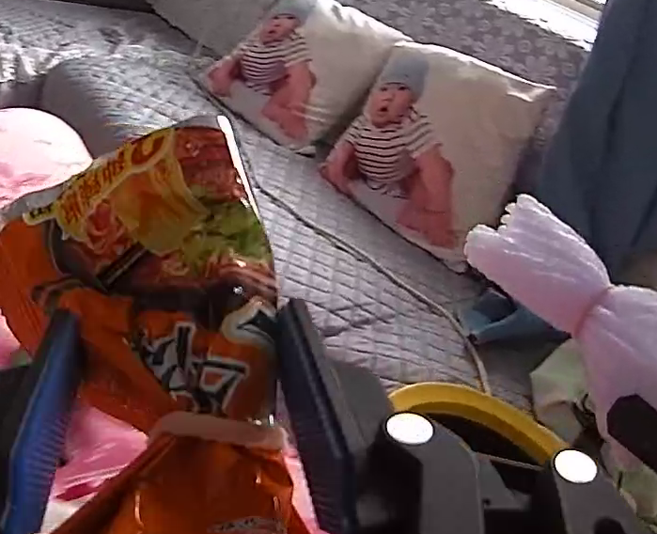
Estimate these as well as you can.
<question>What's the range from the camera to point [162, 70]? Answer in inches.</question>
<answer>53.1 inches</answer>
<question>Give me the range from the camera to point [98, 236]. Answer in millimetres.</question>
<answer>122 millimetres</answer>
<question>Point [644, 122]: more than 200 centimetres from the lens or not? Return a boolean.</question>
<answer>false</answer>
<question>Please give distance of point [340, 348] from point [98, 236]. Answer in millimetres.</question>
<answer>591 millimetres</answer>
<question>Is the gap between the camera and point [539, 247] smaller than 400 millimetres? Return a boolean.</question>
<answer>true</answer>
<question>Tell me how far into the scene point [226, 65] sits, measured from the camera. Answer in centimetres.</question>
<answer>132.6 centimetres</answer>
